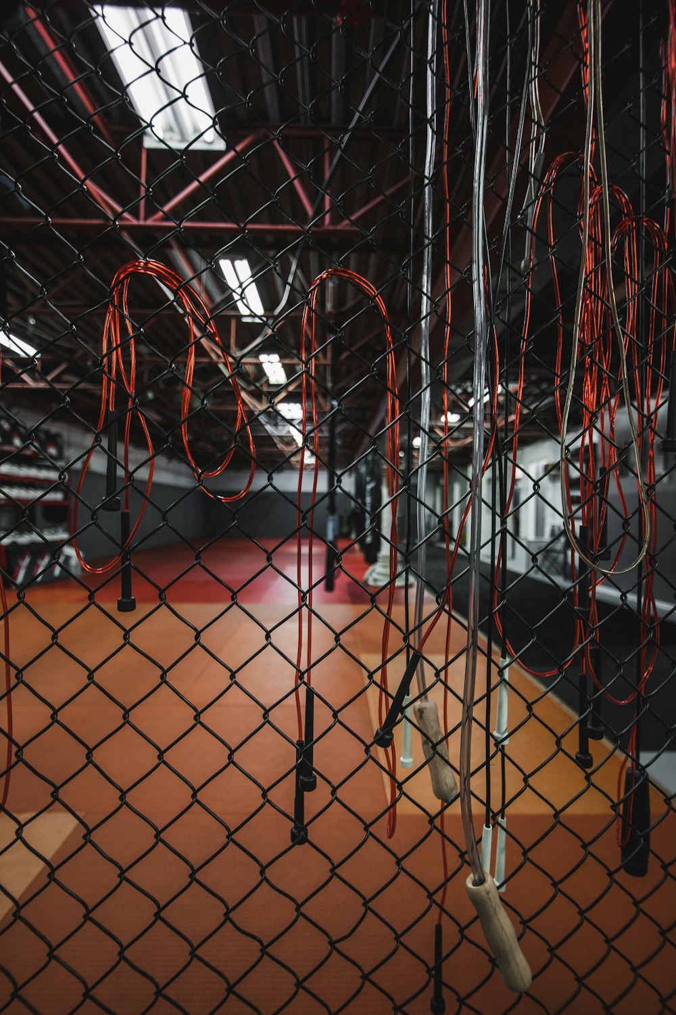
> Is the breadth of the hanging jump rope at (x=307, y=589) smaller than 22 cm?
Yes
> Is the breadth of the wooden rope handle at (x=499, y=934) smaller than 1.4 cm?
No
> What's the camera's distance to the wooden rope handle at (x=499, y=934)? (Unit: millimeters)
544
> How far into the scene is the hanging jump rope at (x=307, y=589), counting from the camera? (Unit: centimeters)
64.4
